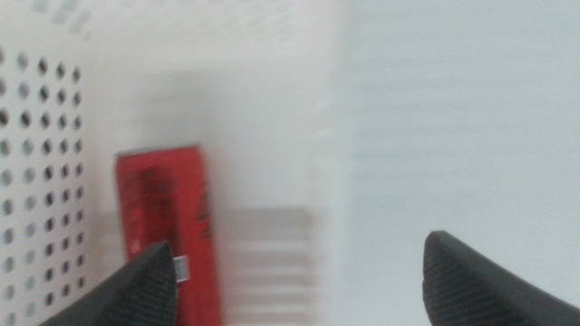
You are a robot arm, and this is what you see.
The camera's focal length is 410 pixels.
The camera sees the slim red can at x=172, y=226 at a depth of 23 cm.
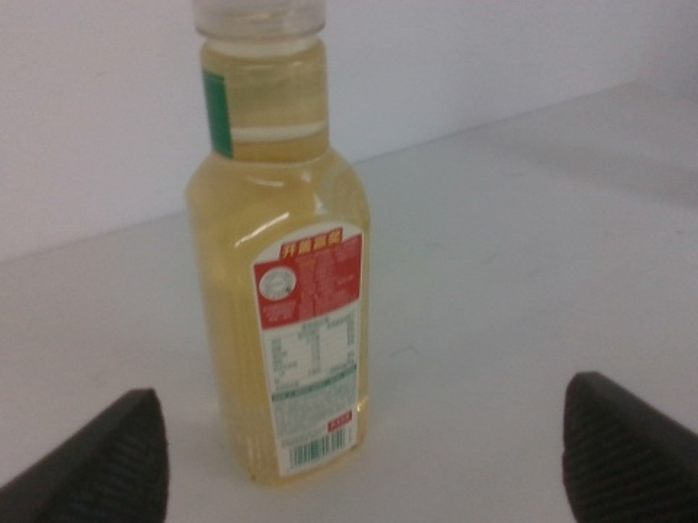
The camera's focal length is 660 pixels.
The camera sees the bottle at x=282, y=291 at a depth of 23 cm.
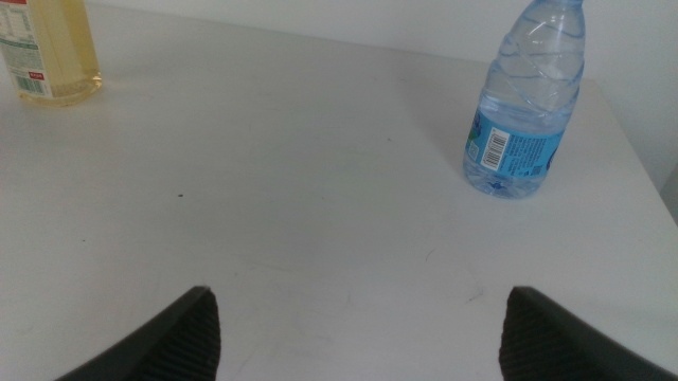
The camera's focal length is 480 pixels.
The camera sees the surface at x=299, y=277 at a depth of 30 cm.
